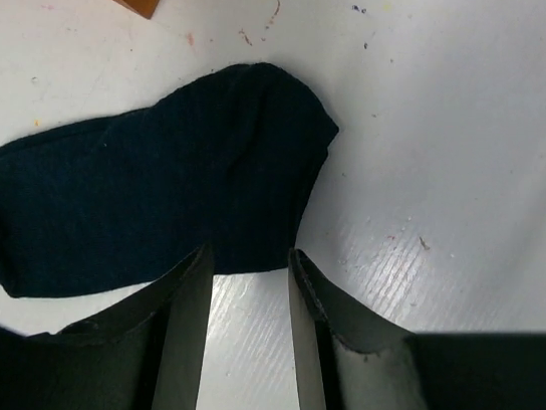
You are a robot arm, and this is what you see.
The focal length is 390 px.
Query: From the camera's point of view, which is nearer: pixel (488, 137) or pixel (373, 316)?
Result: pixel (373, 316)
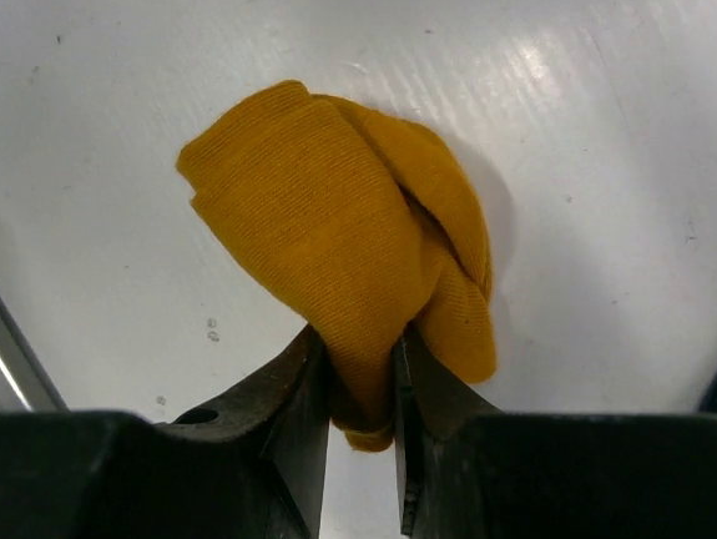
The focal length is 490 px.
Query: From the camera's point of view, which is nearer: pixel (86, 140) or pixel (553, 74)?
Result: pixel (553, 74)
